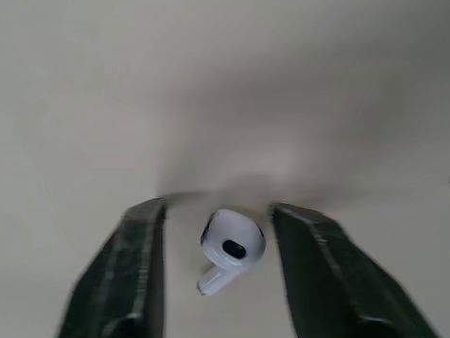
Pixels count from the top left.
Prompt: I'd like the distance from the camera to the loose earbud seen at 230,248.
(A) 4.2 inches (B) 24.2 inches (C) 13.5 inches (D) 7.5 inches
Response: A

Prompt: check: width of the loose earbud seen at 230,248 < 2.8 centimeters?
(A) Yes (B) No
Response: A

